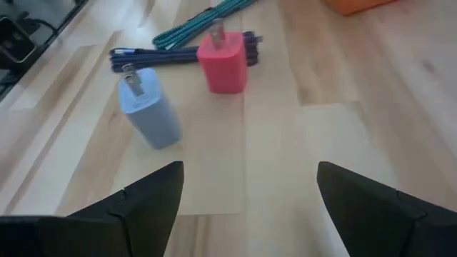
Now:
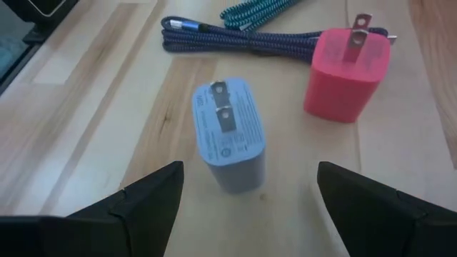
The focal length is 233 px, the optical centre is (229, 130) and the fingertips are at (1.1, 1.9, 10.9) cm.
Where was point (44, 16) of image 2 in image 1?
[17, 62]
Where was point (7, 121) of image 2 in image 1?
out of view
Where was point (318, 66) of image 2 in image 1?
[201, 55]
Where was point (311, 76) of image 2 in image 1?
[202, 63]
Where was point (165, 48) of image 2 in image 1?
[113, 70]
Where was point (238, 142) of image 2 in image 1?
[145, 99]
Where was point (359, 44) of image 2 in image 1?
[219, 36]
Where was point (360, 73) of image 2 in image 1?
[225, 53]
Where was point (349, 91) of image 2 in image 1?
[224, 66]
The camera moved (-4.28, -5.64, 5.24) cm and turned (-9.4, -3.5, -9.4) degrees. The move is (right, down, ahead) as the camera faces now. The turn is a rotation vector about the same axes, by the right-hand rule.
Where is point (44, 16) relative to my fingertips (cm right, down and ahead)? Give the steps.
Same point in image 1: (17, 62)
Lens distortion: small
With the camera's turn undone = (17, 62) rotated by (9.4, 3.5, 9.4) degrees = (44, -11)
Parallax in y = -11 - 16 = -27 px
Pixels from centre = -11 - 130 = -141 px
Depth = (focal length * move down - pixels from centre * move ahead) / parallax = (233 * (-5.64) - (-141) * 5.24) / (-27) = (-1314.12 - (-738.84)) / (-27) = -575.28 / (-27) = 21.3 cm
Right of the camera ~ -17.2 cm
Down from the camera ~ -10.5 cm
Offset = (right, down, depth) - fingertips = (-17.2, -10.5, 21.3) - (1.1, 1.9, 10.9) = (-18.3, -12.4, 10.4) cm
Would closing now pinch that exact spot? no
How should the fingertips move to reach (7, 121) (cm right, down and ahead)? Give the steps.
Same point in image 1: out of view, so can't triangulate
Estimated depth ~ 17.4 cm
Right of the camera ~ -16.8 cm
Down from the camera ~ -0.7 cm
Offset = (right, down, depth) - fingertips = (-16.8, -0.7, 17.4) - (1.1, 1.9, 10.9) = (-17.9, -2.6, 6.5) cm
Would closing now pinch that exact spot? no
